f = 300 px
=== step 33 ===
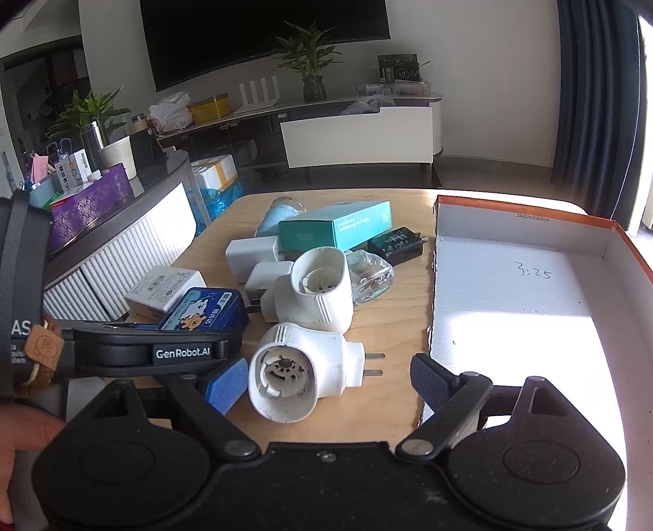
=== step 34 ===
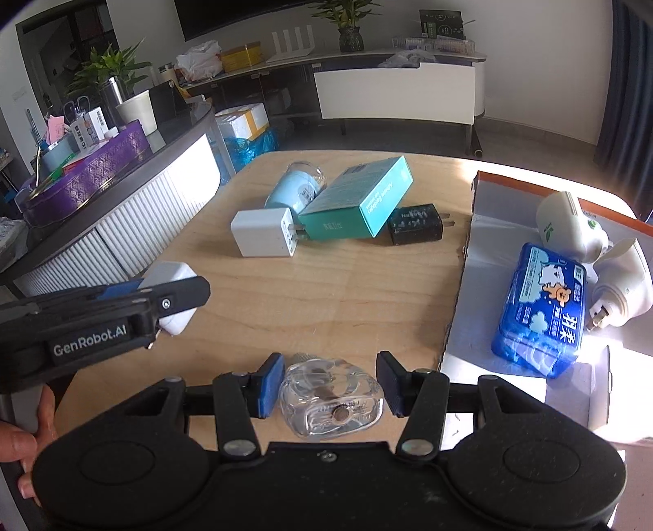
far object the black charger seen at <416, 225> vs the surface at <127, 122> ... surface at <127, 122>
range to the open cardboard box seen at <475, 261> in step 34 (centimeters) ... 23
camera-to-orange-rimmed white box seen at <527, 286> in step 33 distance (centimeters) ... 25
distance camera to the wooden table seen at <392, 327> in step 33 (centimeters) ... 24
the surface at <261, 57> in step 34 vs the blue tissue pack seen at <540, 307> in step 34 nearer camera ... blue tissue pack seen at <540, 307> in step 34
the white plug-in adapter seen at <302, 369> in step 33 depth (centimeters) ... 17
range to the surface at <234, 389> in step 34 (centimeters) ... 8
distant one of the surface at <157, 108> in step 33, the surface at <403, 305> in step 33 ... surface at <157, 108> in step 33
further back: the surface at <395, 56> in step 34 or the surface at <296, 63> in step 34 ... surface at <296, 63> in step 34
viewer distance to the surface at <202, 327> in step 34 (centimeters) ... 24
